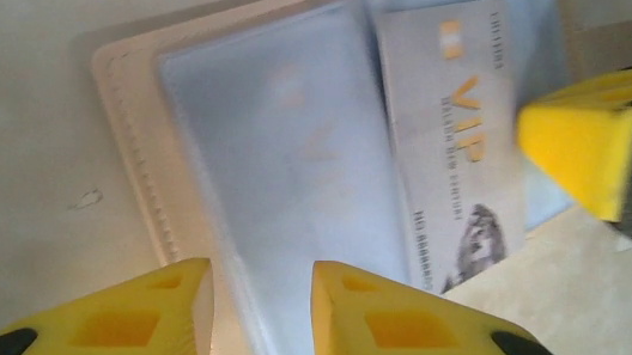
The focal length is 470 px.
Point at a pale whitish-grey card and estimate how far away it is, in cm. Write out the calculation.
Location: (449, 84)
Edges: (439, 7), (476, 273)
Size in the image = sqrt((476 - 439)^2 + (273 - 7)^2) = 269 px
True size: about 8.4 cm
Distance = focal length * true size / size in the image = 470 * 8.4 / 269 = 14.7 cm
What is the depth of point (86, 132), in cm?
10.9
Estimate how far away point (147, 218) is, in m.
0.116
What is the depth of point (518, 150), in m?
0.158
